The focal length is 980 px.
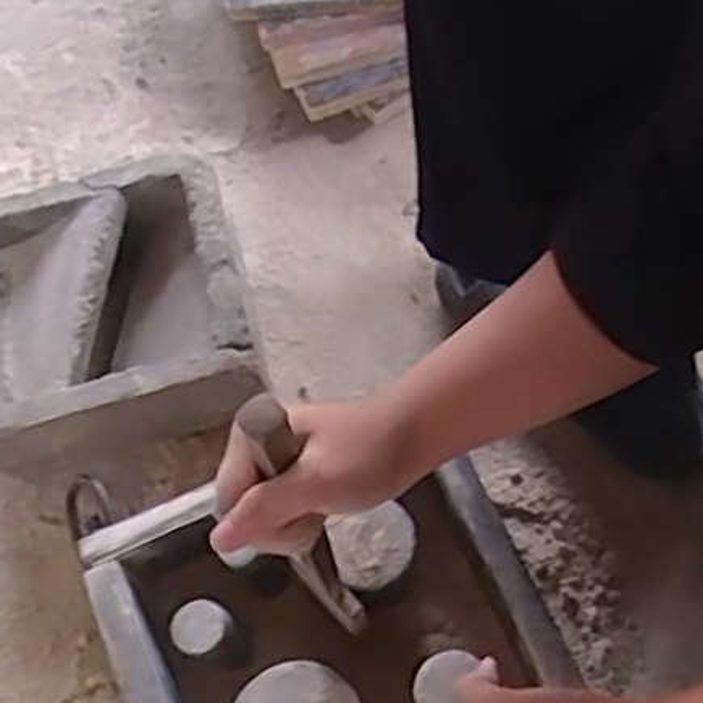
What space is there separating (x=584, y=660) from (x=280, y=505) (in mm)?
340

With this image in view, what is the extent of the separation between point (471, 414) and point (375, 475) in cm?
5.4

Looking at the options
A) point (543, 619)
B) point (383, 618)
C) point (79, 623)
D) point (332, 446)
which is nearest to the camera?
point (332, 446)

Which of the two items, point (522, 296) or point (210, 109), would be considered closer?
point (522, 296)

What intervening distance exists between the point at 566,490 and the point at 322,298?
249mm

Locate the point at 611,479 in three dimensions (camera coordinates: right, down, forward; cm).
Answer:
(19.6, 9.6, 72.0)

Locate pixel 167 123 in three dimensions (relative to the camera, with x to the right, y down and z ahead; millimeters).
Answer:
(-163, -202, 890)

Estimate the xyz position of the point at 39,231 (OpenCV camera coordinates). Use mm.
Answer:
(-232, -89, 750)

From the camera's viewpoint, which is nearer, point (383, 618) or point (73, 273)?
point (383, 618)

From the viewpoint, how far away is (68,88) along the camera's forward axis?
2.984ft

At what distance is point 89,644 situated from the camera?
2.257 feet

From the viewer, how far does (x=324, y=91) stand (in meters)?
0.83

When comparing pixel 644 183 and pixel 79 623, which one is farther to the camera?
pixel 79 623

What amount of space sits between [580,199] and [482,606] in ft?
0.94

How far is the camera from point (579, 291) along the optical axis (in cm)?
45.2

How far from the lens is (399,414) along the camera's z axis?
0.45 meters

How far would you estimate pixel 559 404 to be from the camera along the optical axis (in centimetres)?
45.2

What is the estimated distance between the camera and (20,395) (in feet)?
2.22

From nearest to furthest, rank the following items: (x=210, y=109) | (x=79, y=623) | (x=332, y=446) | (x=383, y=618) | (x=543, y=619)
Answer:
(x=332, y=446) < (x=543, y=619) < (x=383, y=618) < (x=79, y=623) < (x=210, y=109)

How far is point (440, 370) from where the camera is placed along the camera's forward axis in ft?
1.50

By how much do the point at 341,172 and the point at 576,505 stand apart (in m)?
0.35

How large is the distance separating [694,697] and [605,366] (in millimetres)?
150

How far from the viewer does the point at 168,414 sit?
707 millimetres
